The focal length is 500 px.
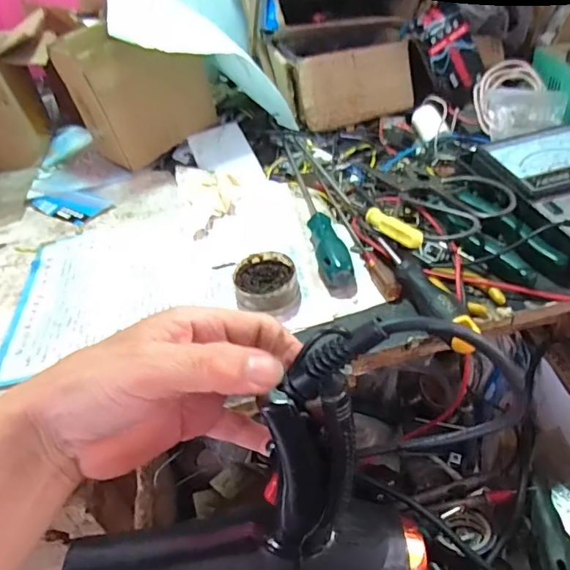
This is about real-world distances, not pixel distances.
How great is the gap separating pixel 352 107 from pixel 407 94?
0.07 metres

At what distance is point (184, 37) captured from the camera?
526 mm

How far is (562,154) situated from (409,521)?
14.16 inches

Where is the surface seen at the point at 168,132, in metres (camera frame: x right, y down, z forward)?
(-0.147, -0.192, 0.623)

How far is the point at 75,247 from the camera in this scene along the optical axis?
20.99 inches

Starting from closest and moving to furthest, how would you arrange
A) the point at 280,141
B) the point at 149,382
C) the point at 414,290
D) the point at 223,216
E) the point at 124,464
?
1. the point at 149,382
2. the point at 124,464
3. the point at 414,290
4. the point at 223,216
5. the point at 280,141

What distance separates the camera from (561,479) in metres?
0.45

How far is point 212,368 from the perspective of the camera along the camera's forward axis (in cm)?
22.0

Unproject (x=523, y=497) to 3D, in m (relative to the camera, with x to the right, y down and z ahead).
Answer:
(0.203, 0.181, 0.422)

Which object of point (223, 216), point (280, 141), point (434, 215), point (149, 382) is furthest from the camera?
point (280, 141)

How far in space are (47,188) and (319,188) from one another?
0.36 metres

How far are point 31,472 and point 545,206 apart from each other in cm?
42.1

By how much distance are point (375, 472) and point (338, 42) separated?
536 millimetres

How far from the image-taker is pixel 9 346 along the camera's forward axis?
1.386ft

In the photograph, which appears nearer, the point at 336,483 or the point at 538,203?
the point at 336,483

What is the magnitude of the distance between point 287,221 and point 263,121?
227 mm

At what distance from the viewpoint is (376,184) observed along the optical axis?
0.54m

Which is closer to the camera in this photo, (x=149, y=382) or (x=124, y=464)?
(x=149, y=382)

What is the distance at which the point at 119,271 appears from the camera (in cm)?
49.3

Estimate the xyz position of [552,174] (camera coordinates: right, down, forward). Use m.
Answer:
(0.236, -0.098, 0.440)

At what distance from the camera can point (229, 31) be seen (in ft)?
2.79

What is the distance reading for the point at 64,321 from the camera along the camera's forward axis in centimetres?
44.3

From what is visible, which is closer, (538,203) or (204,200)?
(538,203)
